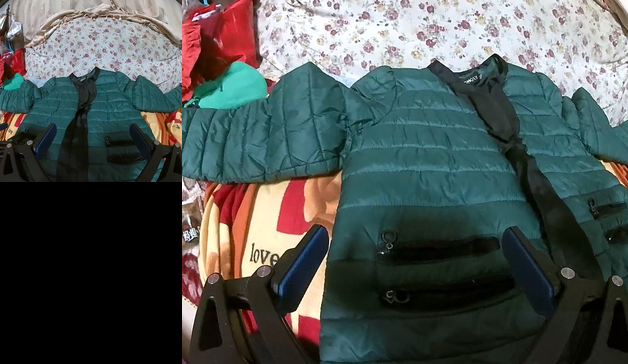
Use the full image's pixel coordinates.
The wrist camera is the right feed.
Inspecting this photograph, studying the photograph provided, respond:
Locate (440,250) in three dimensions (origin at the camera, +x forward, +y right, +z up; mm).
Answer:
(175, 30, -60)

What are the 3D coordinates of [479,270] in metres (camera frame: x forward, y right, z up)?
(0.160, 0.063, -0.077)

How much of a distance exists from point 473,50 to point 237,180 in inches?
21.36

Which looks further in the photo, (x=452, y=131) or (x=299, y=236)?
(x=452, y=131)

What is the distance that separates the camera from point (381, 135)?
275mm

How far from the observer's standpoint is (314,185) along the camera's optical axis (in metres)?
0.268

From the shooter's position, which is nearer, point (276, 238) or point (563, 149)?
point (276, 238)

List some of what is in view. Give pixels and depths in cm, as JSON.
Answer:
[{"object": "patterned blanket", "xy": [258, 221], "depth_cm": 22.5}, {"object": "floral quilt", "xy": [452, 13], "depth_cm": 37.6}]

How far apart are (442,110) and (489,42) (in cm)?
26.9

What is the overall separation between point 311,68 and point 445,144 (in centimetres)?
22.9

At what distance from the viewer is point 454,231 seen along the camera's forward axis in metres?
0.188

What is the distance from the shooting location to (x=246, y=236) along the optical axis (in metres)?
0.213

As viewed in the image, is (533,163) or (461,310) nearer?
(461,310)

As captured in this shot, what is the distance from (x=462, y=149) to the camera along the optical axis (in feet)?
0.910

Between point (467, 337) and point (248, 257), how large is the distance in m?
0.252

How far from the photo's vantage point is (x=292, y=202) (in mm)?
245

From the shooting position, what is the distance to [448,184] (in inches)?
8.88

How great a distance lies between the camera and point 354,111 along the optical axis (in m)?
0.280
